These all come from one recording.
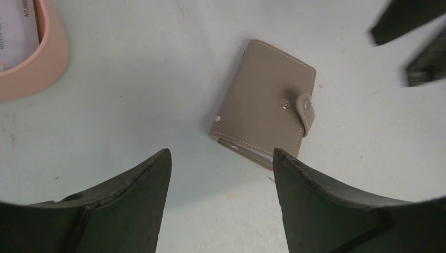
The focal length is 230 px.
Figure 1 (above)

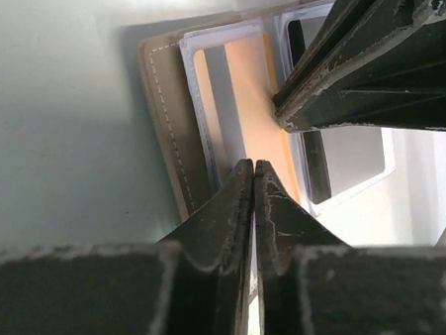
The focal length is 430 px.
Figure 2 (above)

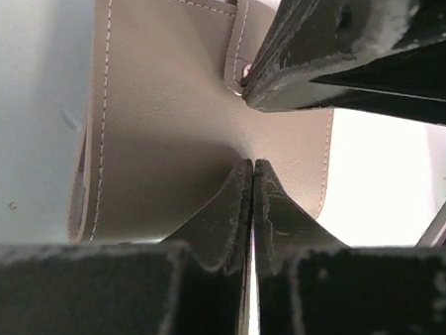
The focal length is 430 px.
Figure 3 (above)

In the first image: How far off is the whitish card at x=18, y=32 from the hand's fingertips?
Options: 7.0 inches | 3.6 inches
7.0 inches
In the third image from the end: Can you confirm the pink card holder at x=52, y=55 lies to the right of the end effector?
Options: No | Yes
No
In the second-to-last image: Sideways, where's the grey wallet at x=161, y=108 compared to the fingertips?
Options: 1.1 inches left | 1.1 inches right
1.1 inches left
